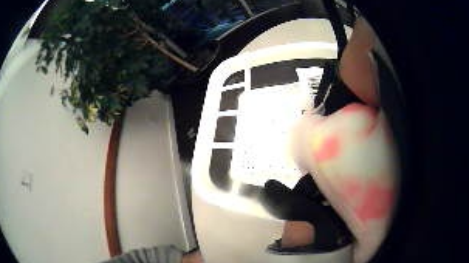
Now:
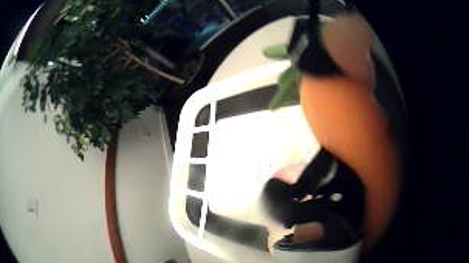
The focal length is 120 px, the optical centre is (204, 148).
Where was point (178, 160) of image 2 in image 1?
[207, 114]
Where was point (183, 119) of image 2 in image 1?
[214, 81]
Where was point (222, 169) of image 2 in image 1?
[257, 122]
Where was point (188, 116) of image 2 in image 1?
[219, 78]
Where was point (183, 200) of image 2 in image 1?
[209, 155]
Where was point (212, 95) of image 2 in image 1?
[245, 61]
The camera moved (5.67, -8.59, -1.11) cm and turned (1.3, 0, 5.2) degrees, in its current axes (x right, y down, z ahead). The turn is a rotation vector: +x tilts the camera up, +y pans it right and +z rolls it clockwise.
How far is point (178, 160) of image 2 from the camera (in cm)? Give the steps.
In image 1: (207, 114)
Lens distortion: small
Corrected for the turn = (207, 114) rotated by (-1.3, 0, -5.2) degrees = (204, 117)
Parallax in y = 117 - 160 = -43 px
Pixels from centre = 117 - 148 = -31 px
Depth = (focal length × move down - pixels from centre × move ahead) / parallax = (120 × (-8.59) - (-31) × (-1.11)) / (-43) = (-1030.8 - 34.41) / (-43) = -1065.21 / (-43) = 24.8 cm
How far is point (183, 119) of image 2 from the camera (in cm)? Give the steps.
In image 1: (214, 81)
Lens distortion: too large to triangulate
Depth by eye ≈ 26.8 cm
